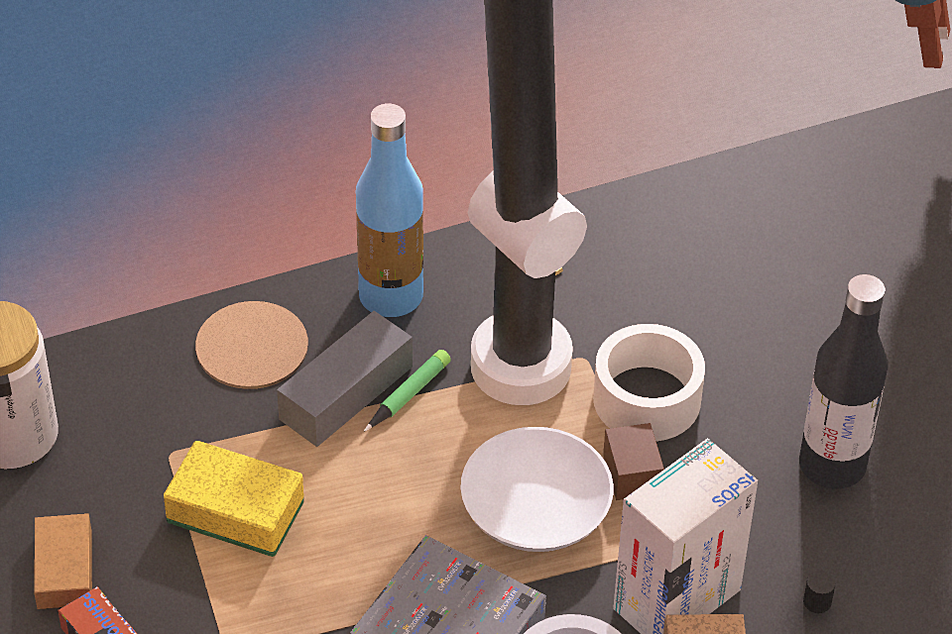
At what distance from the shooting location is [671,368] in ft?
7.638

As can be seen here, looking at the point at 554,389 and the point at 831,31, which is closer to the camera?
the point at 554,389

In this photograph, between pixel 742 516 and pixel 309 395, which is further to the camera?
pixel 309 395

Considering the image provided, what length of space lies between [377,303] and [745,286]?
346 millimetres

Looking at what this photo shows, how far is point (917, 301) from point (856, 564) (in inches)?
12.33

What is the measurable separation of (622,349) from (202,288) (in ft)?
4.409

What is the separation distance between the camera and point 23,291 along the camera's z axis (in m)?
3.542

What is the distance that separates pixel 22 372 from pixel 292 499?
0.252 meters

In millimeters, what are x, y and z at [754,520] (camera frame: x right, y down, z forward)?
(241, 177, 2229)

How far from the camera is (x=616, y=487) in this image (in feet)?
7.316

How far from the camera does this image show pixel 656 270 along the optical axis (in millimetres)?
2420

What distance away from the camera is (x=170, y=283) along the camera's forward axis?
3.556 metres

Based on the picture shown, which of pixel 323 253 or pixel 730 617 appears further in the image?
pixel 323 253

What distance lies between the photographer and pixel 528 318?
7.359ft

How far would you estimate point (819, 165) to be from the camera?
8.247ft

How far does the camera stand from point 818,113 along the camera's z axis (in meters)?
3.795

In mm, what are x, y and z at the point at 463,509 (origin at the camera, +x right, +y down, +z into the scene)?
(-11, 167, 2230)
